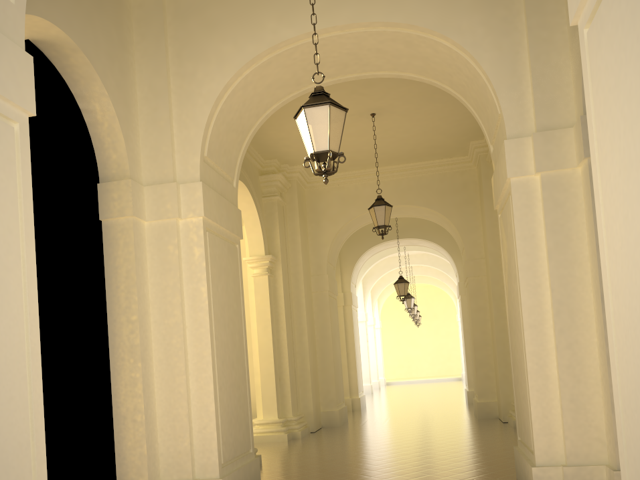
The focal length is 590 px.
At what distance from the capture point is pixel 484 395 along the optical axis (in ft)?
46.5

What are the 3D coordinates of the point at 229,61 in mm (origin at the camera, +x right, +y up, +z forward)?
(-1091, 2129, 7561)

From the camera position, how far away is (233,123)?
8155 millimetres

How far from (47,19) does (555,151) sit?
206 inches

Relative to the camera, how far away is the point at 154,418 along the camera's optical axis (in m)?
6.75

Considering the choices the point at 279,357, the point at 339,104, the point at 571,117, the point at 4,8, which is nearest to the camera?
the point at 4,8

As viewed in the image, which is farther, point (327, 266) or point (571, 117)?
point (327, 266)

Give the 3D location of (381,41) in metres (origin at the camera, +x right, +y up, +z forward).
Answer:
(0.76, 2.40, 7.71)

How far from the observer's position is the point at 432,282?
35.9 m

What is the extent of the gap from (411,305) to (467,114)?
11.2 meters

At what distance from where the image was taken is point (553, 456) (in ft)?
19.6

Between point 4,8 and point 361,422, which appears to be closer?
point 4,8

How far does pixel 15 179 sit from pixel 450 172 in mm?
12670

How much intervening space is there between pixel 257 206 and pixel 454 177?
5.22 m

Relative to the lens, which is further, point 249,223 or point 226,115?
point 249,223

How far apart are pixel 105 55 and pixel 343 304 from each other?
1377cm

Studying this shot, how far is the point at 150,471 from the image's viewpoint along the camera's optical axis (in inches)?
254

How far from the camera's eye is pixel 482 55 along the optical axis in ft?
22.8

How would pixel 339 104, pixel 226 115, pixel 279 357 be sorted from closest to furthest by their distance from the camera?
1. pixel 339 104
2. pixel 226 115
3. pixel 279 357

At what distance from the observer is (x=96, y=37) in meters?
6.85

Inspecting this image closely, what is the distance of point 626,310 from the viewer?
9.63 ft

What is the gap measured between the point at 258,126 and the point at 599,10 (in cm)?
606

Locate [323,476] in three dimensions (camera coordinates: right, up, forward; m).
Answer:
(0.05, -3.51, 8.35)
